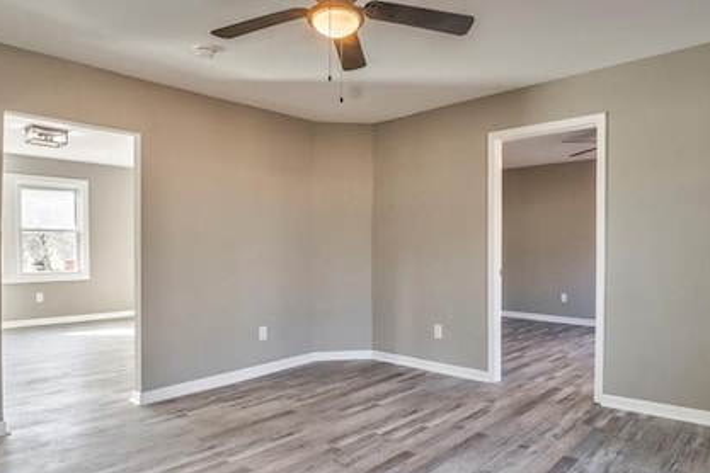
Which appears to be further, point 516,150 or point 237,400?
point 516,150

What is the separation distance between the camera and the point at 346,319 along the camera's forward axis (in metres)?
5.23

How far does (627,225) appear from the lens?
3.48 m

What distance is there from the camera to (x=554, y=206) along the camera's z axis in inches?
301

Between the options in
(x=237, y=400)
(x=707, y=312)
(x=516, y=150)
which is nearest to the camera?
(x=707, y=312)

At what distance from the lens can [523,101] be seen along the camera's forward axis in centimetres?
406

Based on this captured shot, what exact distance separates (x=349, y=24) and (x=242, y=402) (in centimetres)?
289

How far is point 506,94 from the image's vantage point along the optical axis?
418 cm

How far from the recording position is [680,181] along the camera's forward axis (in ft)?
10.6

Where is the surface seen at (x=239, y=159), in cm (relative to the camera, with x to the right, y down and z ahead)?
(-103, -69, 463)

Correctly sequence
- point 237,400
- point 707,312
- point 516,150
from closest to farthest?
point 707,312, point 237,400, point 516,150

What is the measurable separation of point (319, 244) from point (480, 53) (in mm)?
2618

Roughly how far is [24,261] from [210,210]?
188 inches

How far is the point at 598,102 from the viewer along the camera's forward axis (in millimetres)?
3623

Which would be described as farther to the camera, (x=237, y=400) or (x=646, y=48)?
(x=237, y=400)

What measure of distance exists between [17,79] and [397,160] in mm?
3078

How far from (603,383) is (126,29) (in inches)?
159

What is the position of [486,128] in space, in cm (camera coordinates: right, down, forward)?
(118, -95, 433)

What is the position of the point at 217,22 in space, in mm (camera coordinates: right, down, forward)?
(-794, -1245, 3059)

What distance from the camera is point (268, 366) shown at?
4.73 meters

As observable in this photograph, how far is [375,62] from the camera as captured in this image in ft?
11.6

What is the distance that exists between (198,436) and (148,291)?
4.38 feet

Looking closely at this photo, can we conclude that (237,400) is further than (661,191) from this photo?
Yes
